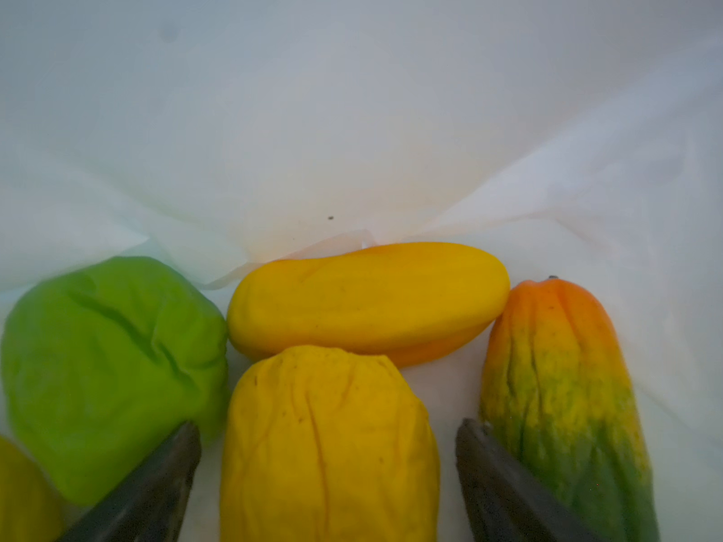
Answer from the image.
1. If I want a cropped picture showing the wrinkled yellow fruit located at column 328, row 450 without the green fruit located at column 112, row 366, should I cut from the right or left side?
Left
2. Taking image rows numbered from the bottom, is the row of the green fruit located at column 112, row 366 minus the row of the wrinkled yellow fruit located at column 328, row 450 positive or negative?
Positive
3. If the picture were mirrored horizontally, on which side of the wrinkled yellow fruit located at column 328, row 450 would the green fruit located at column 112, row 366 show up, right or left?
Right
4. If pixels are streamed from the bottom row upward, does the green fruit located at column 112, row 366 arrive after the wrinkled yellow fruit located at column 328, row 450?
Yes
